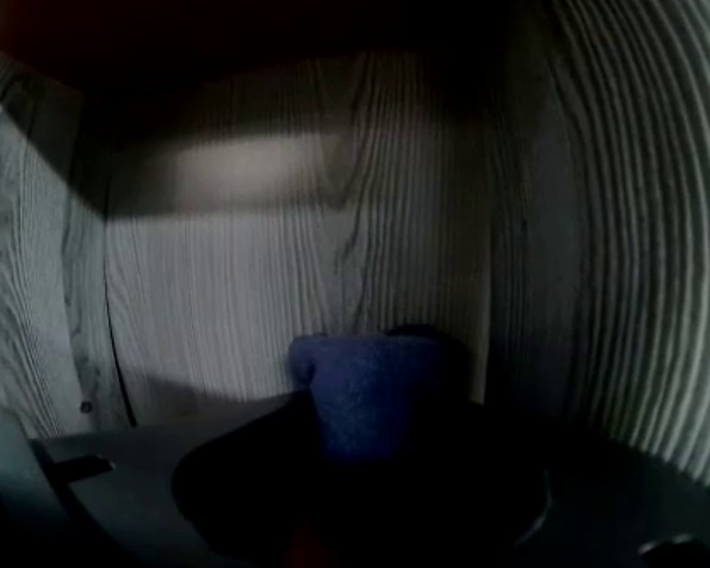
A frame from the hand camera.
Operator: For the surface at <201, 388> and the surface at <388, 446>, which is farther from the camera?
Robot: The surface at <201, 388>.
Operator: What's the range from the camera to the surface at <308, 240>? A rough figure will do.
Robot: Approx. 128 mm.
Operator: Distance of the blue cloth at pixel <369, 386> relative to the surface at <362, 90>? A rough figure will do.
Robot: Approx. 139 mm.
